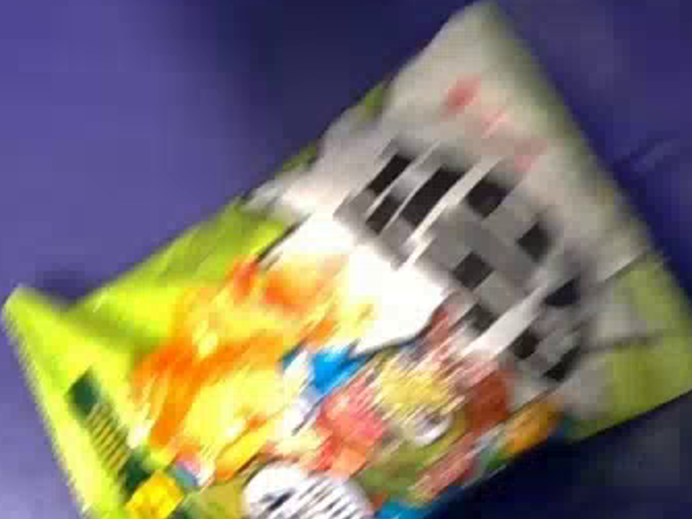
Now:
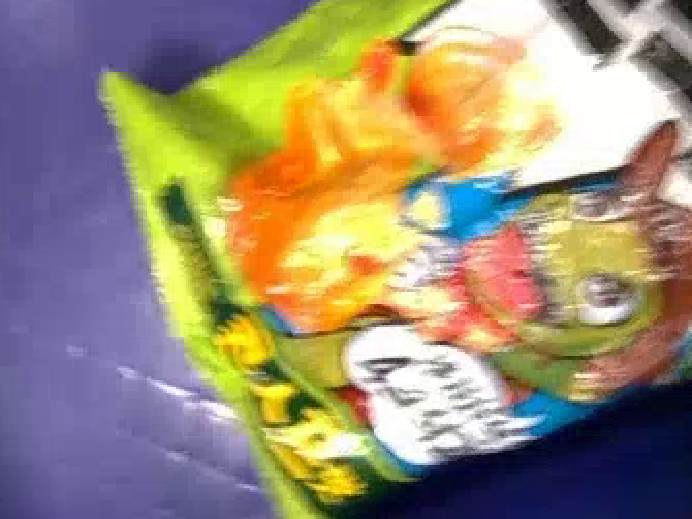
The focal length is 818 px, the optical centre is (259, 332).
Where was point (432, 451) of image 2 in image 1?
out of view
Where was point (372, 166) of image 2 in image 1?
[249, 346]
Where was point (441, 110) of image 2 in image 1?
[293, 304]
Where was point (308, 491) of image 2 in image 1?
out of view
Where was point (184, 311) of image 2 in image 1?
[92, 485]
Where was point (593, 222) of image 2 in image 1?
[409, 372]
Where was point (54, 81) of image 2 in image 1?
out of view
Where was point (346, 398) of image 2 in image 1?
out of view
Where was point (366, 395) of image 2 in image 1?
out of view
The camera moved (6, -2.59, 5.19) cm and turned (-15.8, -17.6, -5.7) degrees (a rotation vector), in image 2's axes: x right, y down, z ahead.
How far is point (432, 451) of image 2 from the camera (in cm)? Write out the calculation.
In image 1: out of view, so can't triangulate
Depth ≈ 25.4 cm
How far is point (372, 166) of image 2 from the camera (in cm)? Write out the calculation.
In image 1: (249, 346)
Lens distortion: small
Without the rotation = (249, 346) rotated by (15.8, 17.6, 5.7) degrees = (524, 122)
Shift in x = 524 - 372 = 152 px
Pixels from centre = 524 - 259 = 265 px
Depth = (focal length × move right - pixels from centre × move ahead) / shift = (818 × 6 - 265 × 5.19) / 152 = (4908 - 1375.35) / 152 = 3532.65 / 152 = 23.2 cm
